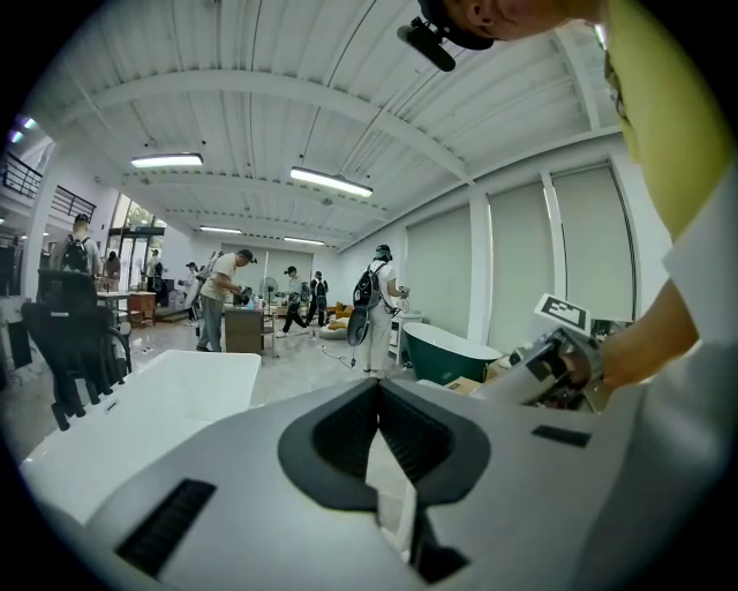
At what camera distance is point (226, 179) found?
208.0 cm

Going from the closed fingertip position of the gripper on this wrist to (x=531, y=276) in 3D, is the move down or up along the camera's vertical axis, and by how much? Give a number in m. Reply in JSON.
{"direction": "up", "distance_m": 0.259}

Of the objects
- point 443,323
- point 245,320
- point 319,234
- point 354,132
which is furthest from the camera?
point 319,234

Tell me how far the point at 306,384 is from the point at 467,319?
2.33 meters

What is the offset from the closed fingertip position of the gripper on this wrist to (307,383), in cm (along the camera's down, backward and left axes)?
(95.1, -164.1, 73.8)

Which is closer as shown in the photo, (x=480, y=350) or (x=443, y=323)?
(x=480, y=350)

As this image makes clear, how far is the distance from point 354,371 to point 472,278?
2011mm

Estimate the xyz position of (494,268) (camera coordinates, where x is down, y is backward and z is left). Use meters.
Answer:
(-0.339, -2.026, -1.607)

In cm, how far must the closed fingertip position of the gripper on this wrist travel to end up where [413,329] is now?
236.0

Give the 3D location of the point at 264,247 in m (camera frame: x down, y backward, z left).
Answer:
(-1.330, -4.440, 3.097)

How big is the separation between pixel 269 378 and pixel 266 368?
0.28 metres

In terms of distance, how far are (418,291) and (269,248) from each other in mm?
4231

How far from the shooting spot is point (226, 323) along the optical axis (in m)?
1.75

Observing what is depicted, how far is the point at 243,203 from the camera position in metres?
3.06

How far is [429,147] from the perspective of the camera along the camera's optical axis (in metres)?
1.58

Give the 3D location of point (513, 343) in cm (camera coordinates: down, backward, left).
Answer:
(61.5, -177.2, -174.7)

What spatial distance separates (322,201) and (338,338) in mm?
2740

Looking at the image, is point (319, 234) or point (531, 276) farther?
point (319, 234)

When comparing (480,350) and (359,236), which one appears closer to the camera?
(480,350)

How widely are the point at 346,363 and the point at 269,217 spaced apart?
13.213 feet

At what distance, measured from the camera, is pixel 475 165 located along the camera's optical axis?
178.8cm

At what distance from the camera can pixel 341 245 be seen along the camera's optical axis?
5230 mm

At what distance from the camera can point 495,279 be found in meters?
2.02

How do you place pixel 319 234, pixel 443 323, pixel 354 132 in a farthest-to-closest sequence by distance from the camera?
pixel 319 234 → pixel 443 323 → pixel 354 132

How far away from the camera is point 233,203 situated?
297.1 centimetres

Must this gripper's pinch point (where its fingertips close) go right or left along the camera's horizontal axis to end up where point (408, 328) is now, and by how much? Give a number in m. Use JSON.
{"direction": "right", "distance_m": 0.483}

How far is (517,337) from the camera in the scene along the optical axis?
1741mm
